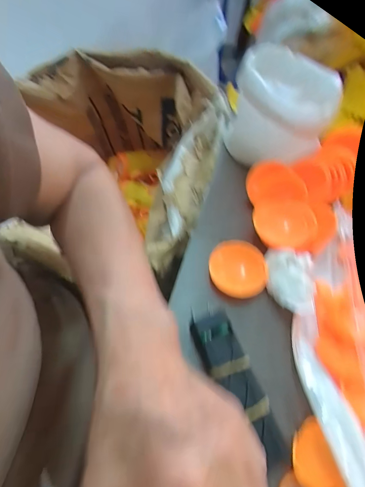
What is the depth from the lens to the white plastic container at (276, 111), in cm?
31.7
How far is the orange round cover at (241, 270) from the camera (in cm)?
26.4
